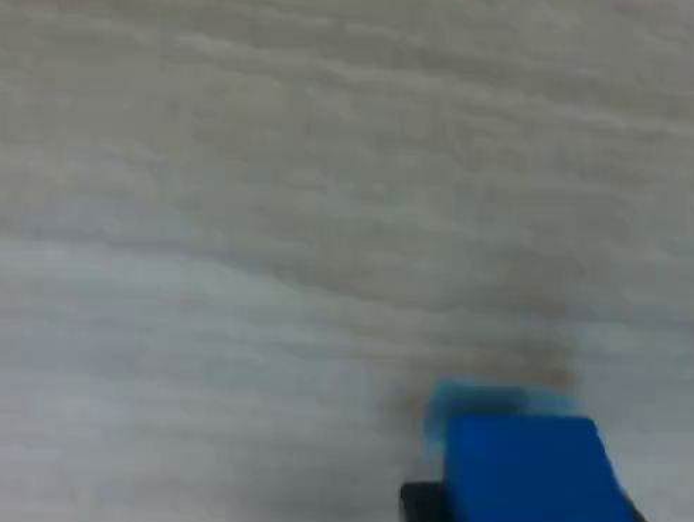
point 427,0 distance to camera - 12.4 cm.
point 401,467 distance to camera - 17.2 cm.
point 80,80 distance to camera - 12.9 cm.
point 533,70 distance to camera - 13.0 cm.
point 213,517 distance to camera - 17.8 cm.
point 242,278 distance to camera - 14.8 cm.
